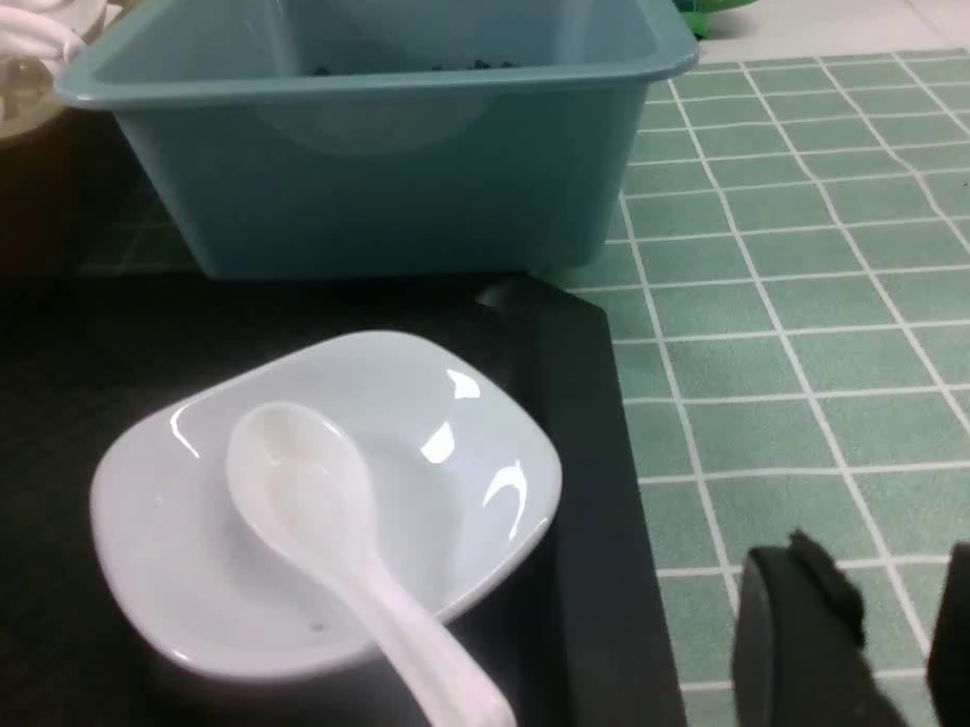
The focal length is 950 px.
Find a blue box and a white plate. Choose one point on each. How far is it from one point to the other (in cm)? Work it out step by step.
Blue box: pixel (374, 189), depth ≈ 36.8 cm
White plate: pixel (184, 559), depth ≈ 28.2 cm
Difference in the image plane ≈ 13.2 cm
Depth difference = 36.8 - 28.2 = 8.6 cm
Straight-line distance = √(difference in the image plane² + depth difference²) = √(13.2² + 8.6²) = 15.8 cm
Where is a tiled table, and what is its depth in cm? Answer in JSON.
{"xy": [877, 316], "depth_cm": 40.2}
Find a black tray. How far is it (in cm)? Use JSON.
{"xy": [584, 442], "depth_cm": 29.9}
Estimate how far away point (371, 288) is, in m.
0.41
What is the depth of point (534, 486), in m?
0.28
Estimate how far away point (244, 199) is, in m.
0.37
